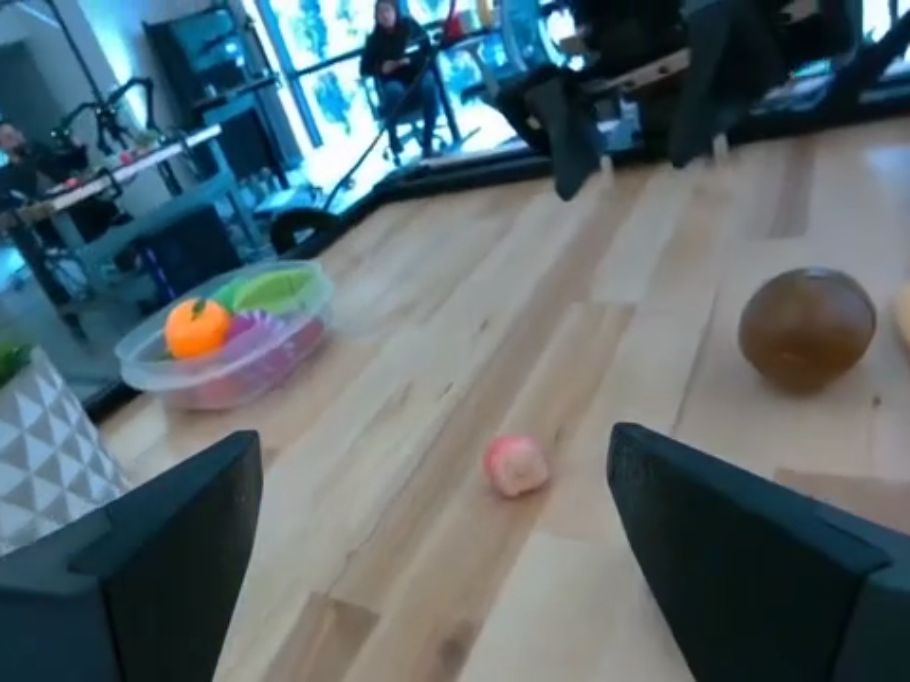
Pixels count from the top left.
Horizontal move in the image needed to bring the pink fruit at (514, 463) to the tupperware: left.
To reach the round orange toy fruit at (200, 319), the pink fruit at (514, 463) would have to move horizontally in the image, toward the left.
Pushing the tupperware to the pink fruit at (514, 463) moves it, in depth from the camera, closer
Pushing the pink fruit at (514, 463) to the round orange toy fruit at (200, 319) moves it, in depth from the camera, farther
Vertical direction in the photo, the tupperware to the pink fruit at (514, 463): down.
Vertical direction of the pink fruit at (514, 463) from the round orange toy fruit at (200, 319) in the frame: down
